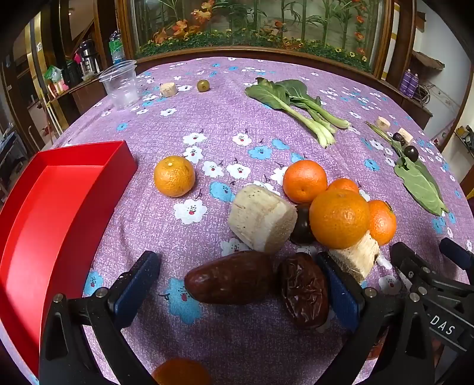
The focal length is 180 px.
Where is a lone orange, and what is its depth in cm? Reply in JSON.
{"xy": [174, 176], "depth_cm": 12.5}
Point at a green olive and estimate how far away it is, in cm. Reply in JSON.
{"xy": [203, 85], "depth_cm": 26.7}
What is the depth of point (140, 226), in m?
0.12
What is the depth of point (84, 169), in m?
0.16
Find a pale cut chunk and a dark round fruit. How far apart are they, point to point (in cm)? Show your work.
Pale cut chunk: at (262, 217), depth ≈ 9.4 cm
Dark round fruit: at (302, 224), depth ≈ 10.8 cm
Difference across the image ≈ 2.8 cm
Depth difference = 10.8 - 9.4 = 1.4 cm
Straight-line distance = √(difference across the image² + depth difference²) = √(2.8² + 1.4²) = 3.1 cm
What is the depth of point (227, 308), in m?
0.09
